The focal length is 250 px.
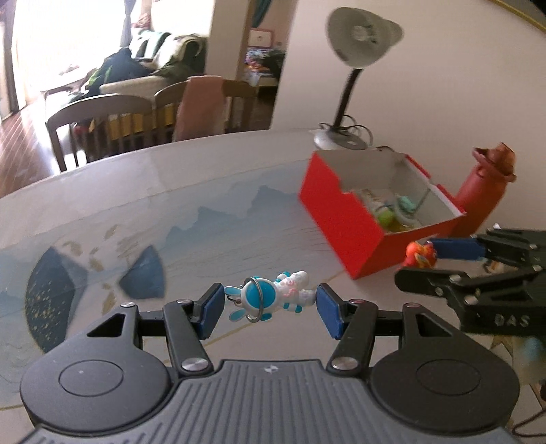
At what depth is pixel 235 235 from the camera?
39.7 centimetres

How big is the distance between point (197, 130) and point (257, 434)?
3.526 ft

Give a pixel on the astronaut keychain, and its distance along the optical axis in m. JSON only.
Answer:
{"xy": [273, 297], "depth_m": 0.142}

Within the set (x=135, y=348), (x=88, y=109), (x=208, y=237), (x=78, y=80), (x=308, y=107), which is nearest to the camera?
(x=135, y=348)

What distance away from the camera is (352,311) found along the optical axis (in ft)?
0.347

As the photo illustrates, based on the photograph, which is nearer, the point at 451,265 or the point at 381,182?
the point at 451,265

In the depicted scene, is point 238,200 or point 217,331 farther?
point 238,200

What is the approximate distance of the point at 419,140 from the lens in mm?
668

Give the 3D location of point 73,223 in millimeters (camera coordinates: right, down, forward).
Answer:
(-339, -10, 344)

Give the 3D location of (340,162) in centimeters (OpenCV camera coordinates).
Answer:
(13.1, -12.6, 46.1)

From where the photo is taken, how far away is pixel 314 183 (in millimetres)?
433

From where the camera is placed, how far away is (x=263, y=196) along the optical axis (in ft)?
1.562

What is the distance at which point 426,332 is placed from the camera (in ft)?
0.257

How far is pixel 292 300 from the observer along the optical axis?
148 mm

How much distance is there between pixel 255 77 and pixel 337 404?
134.76 inches

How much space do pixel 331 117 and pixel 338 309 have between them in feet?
3.190

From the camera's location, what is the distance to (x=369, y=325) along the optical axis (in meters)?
0.084

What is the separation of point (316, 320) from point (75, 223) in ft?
1.368
